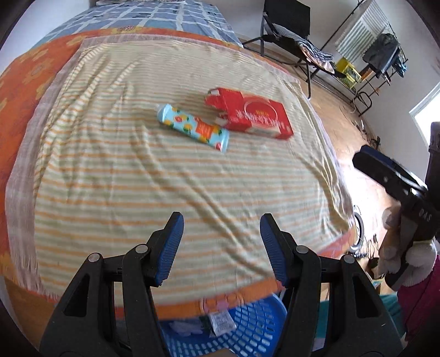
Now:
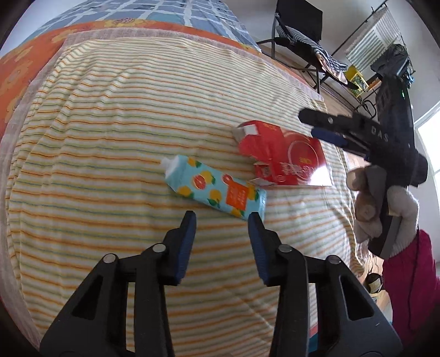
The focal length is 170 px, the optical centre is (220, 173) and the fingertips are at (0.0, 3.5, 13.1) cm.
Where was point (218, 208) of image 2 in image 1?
[189, 134]
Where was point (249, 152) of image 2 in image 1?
[211, 103]
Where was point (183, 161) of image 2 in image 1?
[168, 108]
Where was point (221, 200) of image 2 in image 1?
[191, 129]
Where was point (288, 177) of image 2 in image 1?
[243, 119]
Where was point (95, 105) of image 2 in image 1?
[113, 83]
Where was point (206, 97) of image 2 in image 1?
[188, 77]
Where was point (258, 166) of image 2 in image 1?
[222, 115]
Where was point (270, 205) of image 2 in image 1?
[232, 140]
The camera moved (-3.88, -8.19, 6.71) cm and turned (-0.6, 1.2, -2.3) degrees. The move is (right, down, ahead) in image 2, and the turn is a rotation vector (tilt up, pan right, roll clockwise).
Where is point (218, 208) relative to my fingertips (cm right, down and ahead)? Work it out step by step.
In image 1: (189, 134)
Lens distortion: small
With the camera's turn undone = (189, 134) rotated by (0.6, -1.2, 2.3) degrees = (187, 131)
Disparity in y = 131 - 208 = -77 px
Pixels from centre = 131 - 173 = -42 px
Depth = (focal length × move down - pixels from centre × move ahead) / disparity = (170 × (-8.19) - (-42) × 6.71) / (-77) = (-1392.3 - (-281.82)) / (-77) = -1110.48 / (-77) = 14.4 cm
Right of the camera = (x - centre x) × depth / focal length = (218 - 220) × 14.4 / 170 = -0.2 cm
Down from the camera = (y - centre y) × depth / focal length = (208 - 173) × 14.4 / 170 = 3.0 cm
Offset = (right, down, depth) - fingertips = (-0.2, 3.0, 14.4) - (0.0, 3.5, 13.1) = (-0.2, -0.5, 1.3) cm
Between the fingers? maybe
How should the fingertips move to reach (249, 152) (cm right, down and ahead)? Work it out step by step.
In image 1: (211, 103)
Lens distortion: too large to triangulate
Estimated depth ≈ 15.3 cm
Right of the camera = (x - centre x) × depth / focal length = (249 - 220) × 15.3 / 170 = 2.6 cm
Down from the camera = (y - centre y) × depth / focal length = (152 - 173) × 15.3 / 170 = -1.9 cm
Offset = (right, down, depth) - fingertips = (2.6, -1.9, 15.3) - (0.0, 3.5, 13.1) = (2.6, -5.4, 2.2) cm
Between the fingers? no
